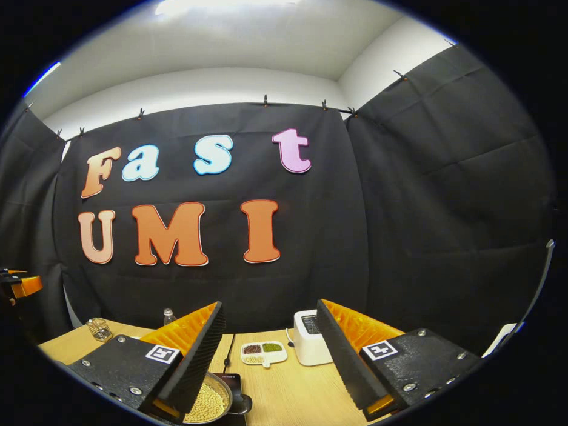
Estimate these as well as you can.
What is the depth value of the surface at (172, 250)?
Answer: Somewhere near 0.734 m.
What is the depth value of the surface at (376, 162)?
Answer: Somewhere near 0.956 m.
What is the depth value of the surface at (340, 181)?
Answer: Somewhere near 0.999 m.
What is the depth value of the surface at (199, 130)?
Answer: Somewhere near 0.874 m.
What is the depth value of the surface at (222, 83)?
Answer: Somewhere near 1.167 m.
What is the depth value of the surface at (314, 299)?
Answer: Somewhere near 0.855 m.
